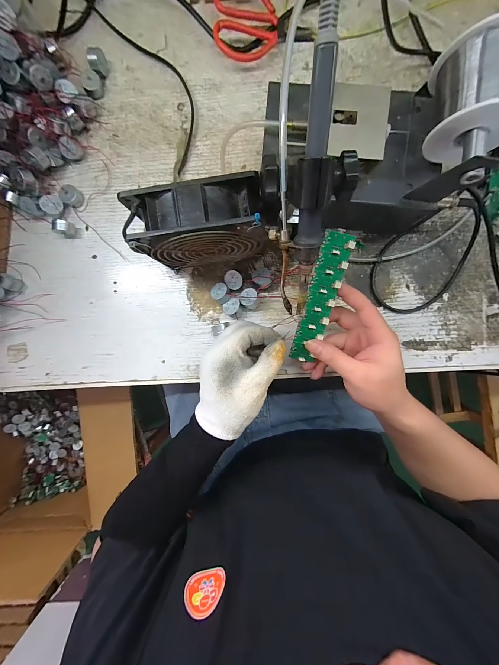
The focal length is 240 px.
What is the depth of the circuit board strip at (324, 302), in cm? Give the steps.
Edges: (343, 231), (301, 361)
Actual span ~ 14.3 cm
Span in pixels = sqrt((343 - 301)**2 + (361 - 231)**2) = 137 px
Distance = focal length * actual span / span in pixels = 240 * 14.3 / 137 = 25.1 cm
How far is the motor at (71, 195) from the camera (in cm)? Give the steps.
Edges: (59, 196), (84, 196)
Actual span ~ 3.3 cm
Span in pixels = 84 - 59 = 25 px
Distance = focal length * actual span / span in pixels = 240 * 3.3 / 25 = 31.7 cm
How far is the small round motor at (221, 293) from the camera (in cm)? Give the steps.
Edges: (213, 286), (227, 300)
Actual span ~ 2.6 cm
Span in pixels = sqrt((227 - 213)**2 + (300 - 286)**2) = 20 px
Distance = focal length * actual span / span in pixels = 240 * 2.6 / 20 = 31.2 cm
